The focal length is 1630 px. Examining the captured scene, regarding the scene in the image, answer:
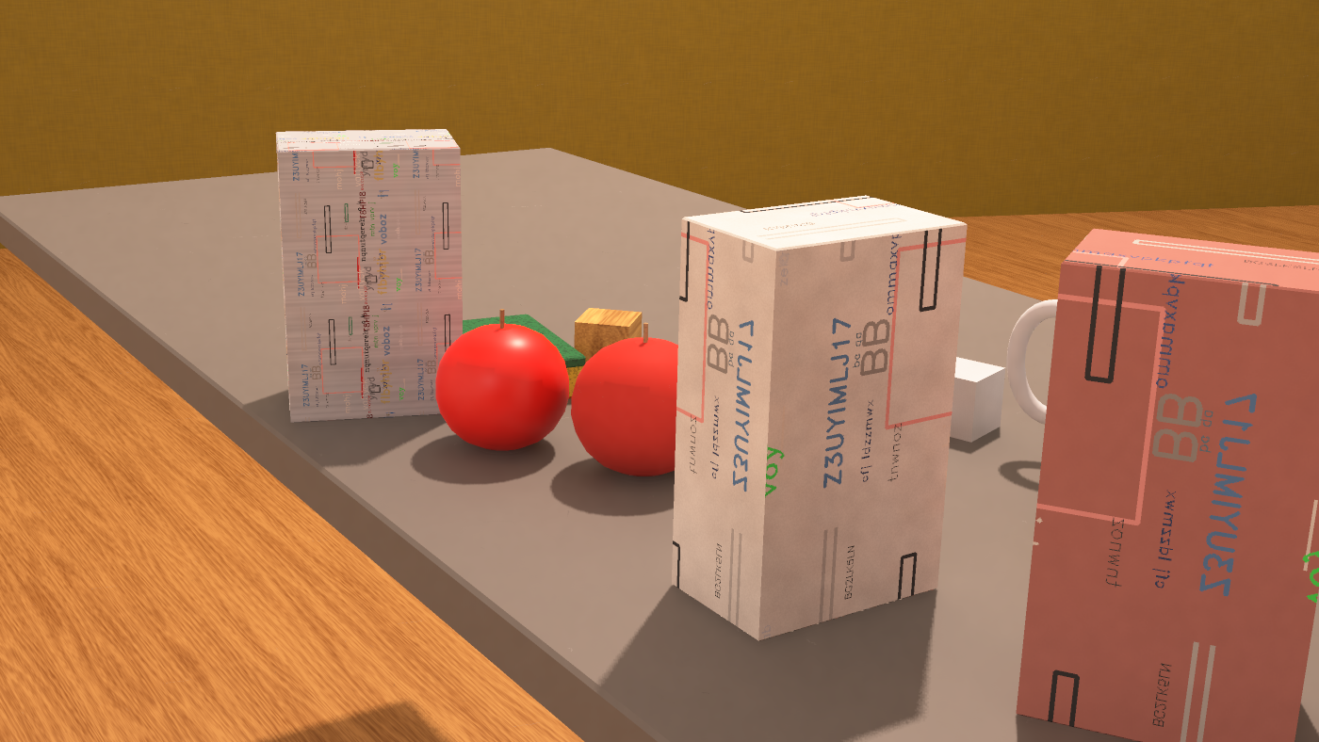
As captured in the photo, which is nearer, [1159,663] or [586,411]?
[1159,663]

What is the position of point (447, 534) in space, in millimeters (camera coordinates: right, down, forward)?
(-101, 78, 779)

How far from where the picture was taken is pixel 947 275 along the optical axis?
0.684 meters

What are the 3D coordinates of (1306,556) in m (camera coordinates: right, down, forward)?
(0.224, 0.064, 0.565)

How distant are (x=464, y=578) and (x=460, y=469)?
136 mm

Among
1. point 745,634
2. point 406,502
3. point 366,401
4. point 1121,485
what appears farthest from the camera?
point 366,401

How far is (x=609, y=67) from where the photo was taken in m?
4.343

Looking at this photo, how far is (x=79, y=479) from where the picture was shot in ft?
8.653

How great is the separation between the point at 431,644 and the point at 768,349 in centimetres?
155.9

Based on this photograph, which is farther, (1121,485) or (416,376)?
(416,376)

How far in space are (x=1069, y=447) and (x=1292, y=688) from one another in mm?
115

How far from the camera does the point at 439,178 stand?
0.901m

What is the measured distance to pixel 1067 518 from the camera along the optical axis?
0.597 metres

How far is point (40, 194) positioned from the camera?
59.01 inches

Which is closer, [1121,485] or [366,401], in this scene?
[1121,485]

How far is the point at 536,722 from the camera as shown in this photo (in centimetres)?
193.7

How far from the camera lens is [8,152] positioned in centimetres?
403.6

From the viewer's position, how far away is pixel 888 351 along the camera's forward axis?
26.65 inches

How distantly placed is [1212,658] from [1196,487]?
6.5 cm

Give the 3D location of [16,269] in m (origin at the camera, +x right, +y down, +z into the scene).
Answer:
(-1.539, -0.242, 3.905)

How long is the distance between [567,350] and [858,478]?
330 mm

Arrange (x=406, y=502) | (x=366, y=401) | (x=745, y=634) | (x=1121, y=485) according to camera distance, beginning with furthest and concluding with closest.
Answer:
(x=366, y=401) > (x=406, y=502) > (x=745, y=634) > (x=1121, y=485)

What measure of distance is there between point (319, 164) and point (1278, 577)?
54.0 centimetres
